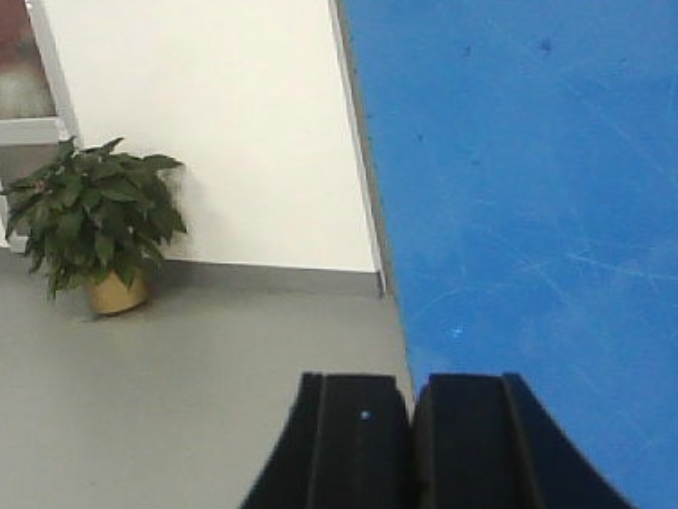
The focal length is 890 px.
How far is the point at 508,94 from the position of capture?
12.19 inches

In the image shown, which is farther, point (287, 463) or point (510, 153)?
point (510, 153)

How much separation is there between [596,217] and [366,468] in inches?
8.98

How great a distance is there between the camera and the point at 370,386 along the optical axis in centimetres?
11.8

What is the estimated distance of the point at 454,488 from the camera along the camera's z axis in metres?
0.093

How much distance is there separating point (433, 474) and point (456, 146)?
9.60 inches

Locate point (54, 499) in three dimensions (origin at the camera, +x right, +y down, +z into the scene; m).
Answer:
(-0.589, 0.509, 1.952)

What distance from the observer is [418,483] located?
0.096 m

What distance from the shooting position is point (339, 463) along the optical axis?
9.8 centimetres

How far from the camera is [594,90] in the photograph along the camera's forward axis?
290 millimetres

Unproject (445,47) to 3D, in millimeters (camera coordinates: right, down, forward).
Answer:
(39, -76, 318)

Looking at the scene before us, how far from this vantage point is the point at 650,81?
0.278 metres

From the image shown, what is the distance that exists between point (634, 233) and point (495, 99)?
68 mm

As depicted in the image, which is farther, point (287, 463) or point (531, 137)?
point (531, 137)

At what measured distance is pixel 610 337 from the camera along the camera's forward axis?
318 millimetres

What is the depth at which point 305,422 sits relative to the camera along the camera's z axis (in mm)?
108

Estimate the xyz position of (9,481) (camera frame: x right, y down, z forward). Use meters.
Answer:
(-0.718, 0.496, 2.061)

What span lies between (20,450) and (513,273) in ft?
6.792

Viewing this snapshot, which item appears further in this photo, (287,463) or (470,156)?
(470,156)

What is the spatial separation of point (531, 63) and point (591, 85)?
0.89 inches

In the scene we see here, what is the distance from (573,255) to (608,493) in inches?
9.10
